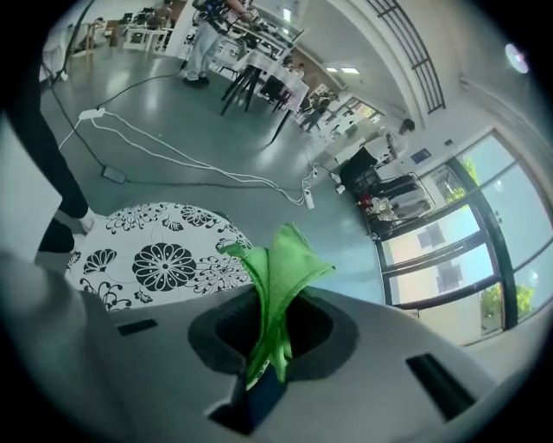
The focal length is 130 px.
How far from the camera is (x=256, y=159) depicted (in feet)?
3.672

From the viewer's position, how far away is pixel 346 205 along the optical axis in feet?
6.929

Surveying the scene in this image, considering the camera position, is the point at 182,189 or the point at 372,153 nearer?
the point at 182,189

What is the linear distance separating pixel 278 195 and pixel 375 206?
95.29 inches

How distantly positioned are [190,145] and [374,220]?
10.326ft

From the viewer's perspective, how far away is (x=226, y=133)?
102.5cm

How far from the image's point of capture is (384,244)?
7.657 ft

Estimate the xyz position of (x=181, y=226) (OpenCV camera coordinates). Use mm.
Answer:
(-176, 13, 211)

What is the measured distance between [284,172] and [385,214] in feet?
7.545

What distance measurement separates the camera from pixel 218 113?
3.512 ft

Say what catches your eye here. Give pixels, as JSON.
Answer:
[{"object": "cloth", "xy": [277, 268]}, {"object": "seat", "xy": [155, 260]}]

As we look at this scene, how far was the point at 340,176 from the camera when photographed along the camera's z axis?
225.3 cm

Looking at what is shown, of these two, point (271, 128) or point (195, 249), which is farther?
point (271, 128)

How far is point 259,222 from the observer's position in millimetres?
869

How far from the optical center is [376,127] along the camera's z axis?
8.307 ft

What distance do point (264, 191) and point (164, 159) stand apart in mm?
733

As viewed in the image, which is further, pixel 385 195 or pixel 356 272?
pixel 385 195

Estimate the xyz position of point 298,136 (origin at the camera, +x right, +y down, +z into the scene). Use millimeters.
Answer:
(427, -1548, 2172)
